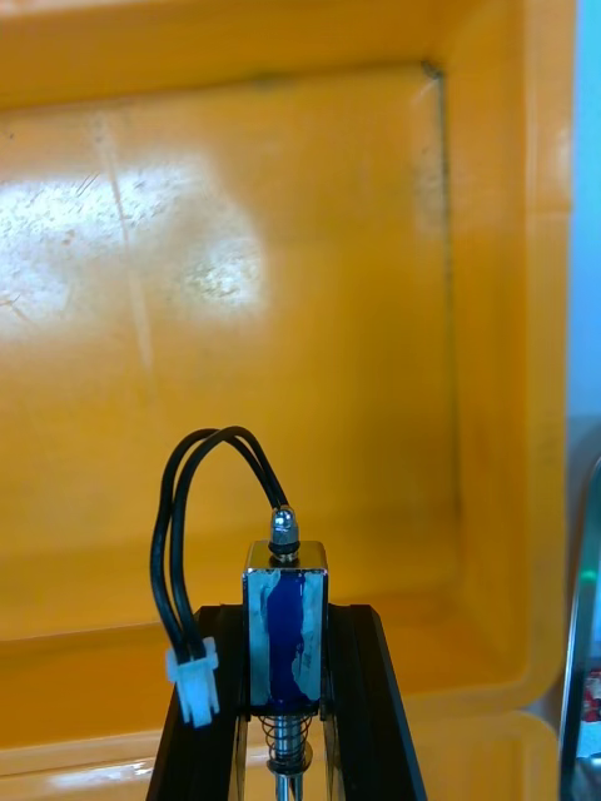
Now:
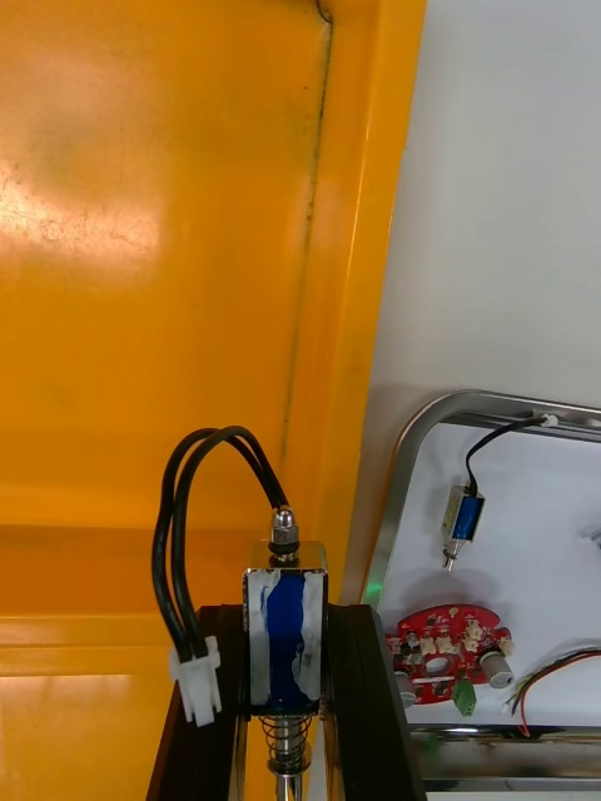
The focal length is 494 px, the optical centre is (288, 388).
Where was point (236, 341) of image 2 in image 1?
[393, 410]
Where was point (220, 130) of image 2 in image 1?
[347, 214]
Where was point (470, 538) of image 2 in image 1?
out of view
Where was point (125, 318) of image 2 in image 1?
[286, 411]
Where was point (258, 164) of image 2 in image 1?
[389, 237]
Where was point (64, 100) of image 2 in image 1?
[199, 226]
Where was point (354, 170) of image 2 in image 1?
[515, 246]
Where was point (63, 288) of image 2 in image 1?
[226, 396]
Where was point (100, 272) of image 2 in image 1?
[257, 374]
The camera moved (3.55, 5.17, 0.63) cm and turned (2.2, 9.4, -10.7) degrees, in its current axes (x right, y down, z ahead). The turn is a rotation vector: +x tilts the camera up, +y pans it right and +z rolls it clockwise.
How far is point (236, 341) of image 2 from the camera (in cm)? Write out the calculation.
Same point in image 1: (393, 410)
Lens distortion: small
Corrected for the turn = (393, 410) rotated by (-2.2, -9.4, 10.7) degrees = (304, 440)
Disparity in y = 440 − 341 = 99 px
Pixels from centre = 440 − 388 = 52 px
Depth = (focal length × move down − pixels from centre × move ahead) / disparity = (494 × 5.17 − 52 × 0.63) / 99 = (2553.98 − 32.76) / 99 = 2521.22 / 99 = 25.5 cm
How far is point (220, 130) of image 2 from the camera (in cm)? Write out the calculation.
Same point in image 1: (347, 214)
Lens distortion: small
Corrected for the turn = (347, 214) rotated by (-2.2, -9.4, 10.7) degrees = (295, 243)
Disparity in y = 243 − 130 = 113 px
Pixels from centre = 243 − 388 = -145 px
Depth = (focal length × move down − pixels from centre × move ahead) / disparity = (494 × 5.17 − (-145) × 0.63) / 113 = (2553.98 − (-91.35)) / 113 = 2645.33 / 113 = 23.4 cm
